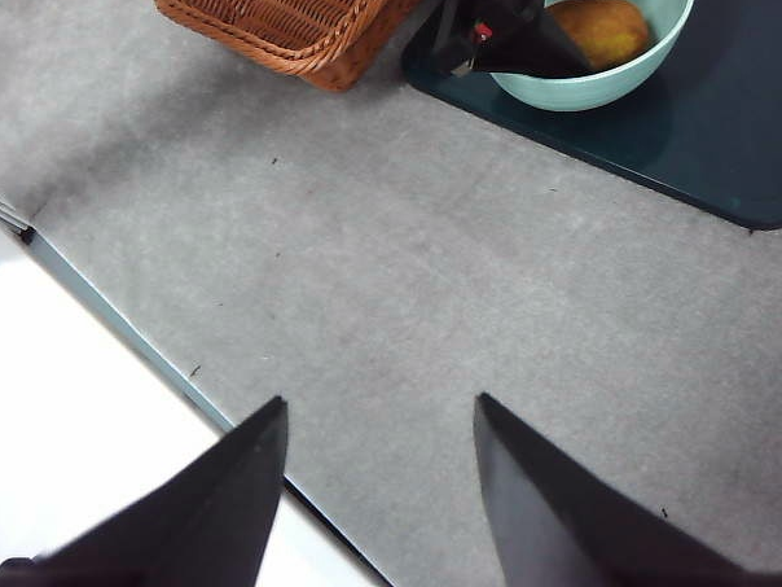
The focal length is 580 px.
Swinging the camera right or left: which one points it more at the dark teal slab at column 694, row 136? Right.
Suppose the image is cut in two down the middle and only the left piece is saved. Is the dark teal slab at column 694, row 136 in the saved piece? No.
